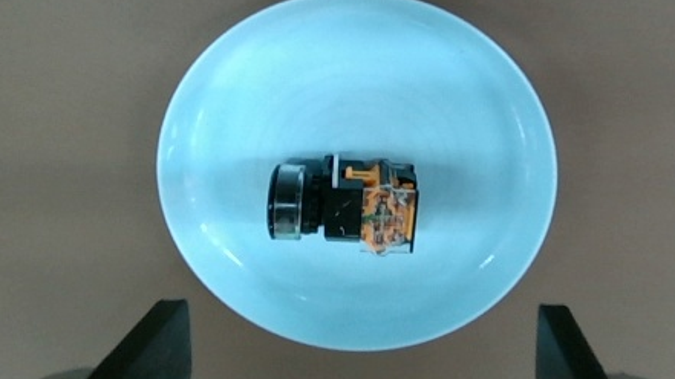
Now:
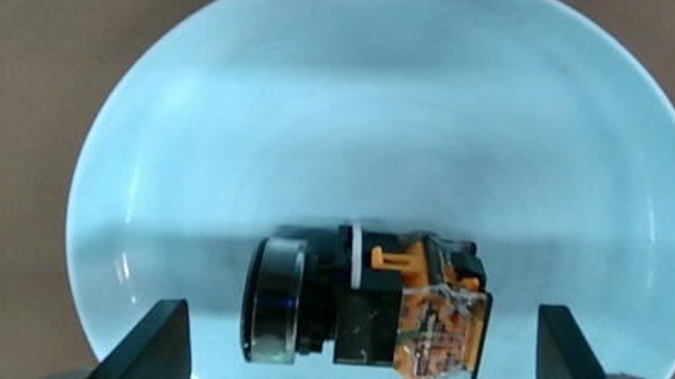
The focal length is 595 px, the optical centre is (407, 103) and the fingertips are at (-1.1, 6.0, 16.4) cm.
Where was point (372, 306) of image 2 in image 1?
[345, 198]
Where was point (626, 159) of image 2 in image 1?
[505, 109]
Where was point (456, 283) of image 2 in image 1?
[398, 186]
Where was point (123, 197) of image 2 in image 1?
[189, 143]
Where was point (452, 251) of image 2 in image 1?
[397, 169]
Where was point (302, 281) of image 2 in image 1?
[302, 190]
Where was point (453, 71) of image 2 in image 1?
[395, 55]
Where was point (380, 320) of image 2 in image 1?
[351, 207]
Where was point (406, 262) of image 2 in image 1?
[367, 175]
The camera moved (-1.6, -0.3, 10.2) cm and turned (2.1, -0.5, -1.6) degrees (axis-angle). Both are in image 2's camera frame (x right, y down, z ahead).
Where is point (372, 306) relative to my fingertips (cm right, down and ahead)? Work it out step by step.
In image 1: (345, 198)
Lens distortion: small
Corrected for the turn = (345, 198) rotated by (-2.1, 0.5, 1.6) degrees = (347, 219)
Parallax in y = 219 − 306 = -87 px
Pixels from centre = 219 − 103 = 116 px
Depth = (focal length × move down − pixels from centre × move ahead) / parallax = (595 × (-0.3) − 116 × 10.2) / (-87) = (-178.5 − 1183.2) / (-87) = -1361.7 / (-87) = 15.7 cm
Right of the camera = (x − centre x) × depth / focal length = (372 − 407) × 15.7 / 595 = -0.9 cm
Down from the camera = (y − centre y) × depth / focal length = (306 − 103) × 15.7 / 595 = 5.4 cm
Offset = (right, down, depth) − fingertips = (-0.9, 5.4, 15.7) − (-1.1, 6.0, 16.4) = (0.2, -0.6, -0.7) cm
Would closing now pinch that exact spot? yes
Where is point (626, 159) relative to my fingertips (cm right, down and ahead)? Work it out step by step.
In image 1: (505, 109)
Lens distortion: small
Corrected for the turn = (505, 109) rotated by (-2.1, 0.5, 1.6) degrees = (510, 134)
Parallax in x = 510 − 626 = -116 px
Pixels from centre = 510 − 407 = 103 px
Depth = (focal length × move right − pixels from centre × move ahead) / parallax = (595 × (-1.6) − 103 × 10.2) / (-116) = (-952 − 1050.6) / (-116) = -2002.6 / (-116) = 17.3 cm
Right of the camera = (x − centre x) × depth / focal length = (626 − 407) × 17.3 / 595 = 6.4 cm
Down from the camera = (y − centre y) × depth / focal length = (159 − 103) × 17.3 / 595 = 1.6 cm
Offset = (right, down, depth) − fingertips = (6.4, 1.6, 17.3) − (-1.1, 6.0, 16.4) = (7.5, -4.4, 0.9) cm
Would closing now pinch that exact spot? no
